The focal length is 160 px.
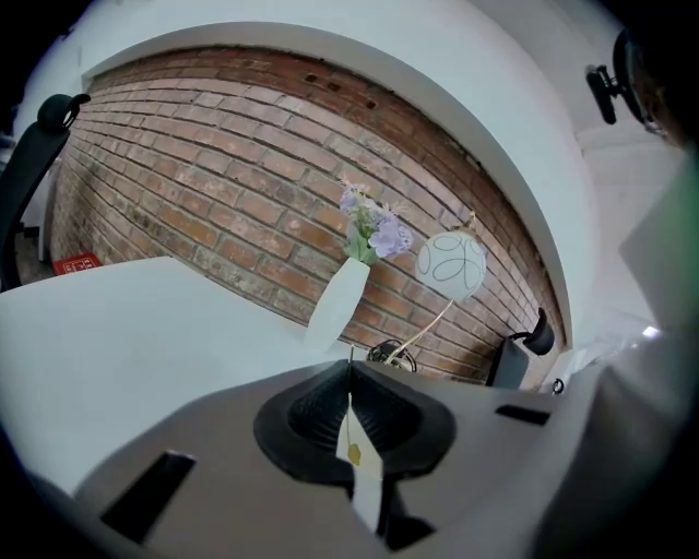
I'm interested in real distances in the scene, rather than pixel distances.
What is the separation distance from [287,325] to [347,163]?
42.9cm

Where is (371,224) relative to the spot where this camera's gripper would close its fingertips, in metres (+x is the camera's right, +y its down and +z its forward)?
(0.029, -0.146, 0.157)

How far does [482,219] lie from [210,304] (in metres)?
0.804

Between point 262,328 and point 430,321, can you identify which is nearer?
point 262,328

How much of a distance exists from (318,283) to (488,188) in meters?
0.659

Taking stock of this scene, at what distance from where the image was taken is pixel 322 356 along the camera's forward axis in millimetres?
339

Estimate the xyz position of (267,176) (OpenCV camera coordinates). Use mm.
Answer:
(-199, -249, 335)

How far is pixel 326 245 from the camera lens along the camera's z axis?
15.42 inches

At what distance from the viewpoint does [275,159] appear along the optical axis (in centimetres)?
33.0

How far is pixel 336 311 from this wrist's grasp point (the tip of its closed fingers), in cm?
20.5

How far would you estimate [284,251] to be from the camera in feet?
1.238

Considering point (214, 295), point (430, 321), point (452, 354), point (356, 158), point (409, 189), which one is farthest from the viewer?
point (452, 354)

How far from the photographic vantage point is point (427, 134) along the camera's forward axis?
37.0 centimetres

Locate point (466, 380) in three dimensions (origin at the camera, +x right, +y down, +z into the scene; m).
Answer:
(0.550, 0.475, 0.608)

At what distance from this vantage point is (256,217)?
0.350m

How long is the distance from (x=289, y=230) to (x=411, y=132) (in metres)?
0.440

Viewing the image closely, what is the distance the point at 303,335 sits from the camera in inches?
14.77

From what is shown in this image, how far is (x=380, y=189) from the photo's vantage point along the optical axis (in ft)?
1.265

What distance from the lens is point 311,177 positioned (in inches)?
13.92

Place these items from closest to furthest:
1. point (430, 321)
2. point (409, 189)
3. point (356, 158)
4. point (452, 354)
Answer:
point (356, 158) → point (409, 189) → point (430, 321) → point (452, 354)

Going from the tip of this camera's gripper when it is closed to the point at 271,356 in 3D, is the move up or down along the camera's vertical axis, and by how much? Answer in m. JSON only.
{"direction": "down", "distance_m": 0.085}

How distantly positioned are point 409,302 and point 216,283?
1.737 ft

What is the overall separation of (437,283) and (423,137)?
0.444 metres

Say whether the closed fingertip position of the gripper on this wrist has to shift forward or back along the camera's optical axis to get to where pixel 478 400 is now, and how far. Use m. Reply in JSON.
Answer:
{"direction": "back", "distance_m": 0.066}

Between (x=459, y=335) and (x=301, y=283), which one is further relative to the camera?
(x=459, y=335)

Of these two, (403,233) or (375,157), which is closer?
(403,233)

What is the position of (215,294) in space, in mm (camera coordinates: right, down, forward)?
(-314, 34, 324)
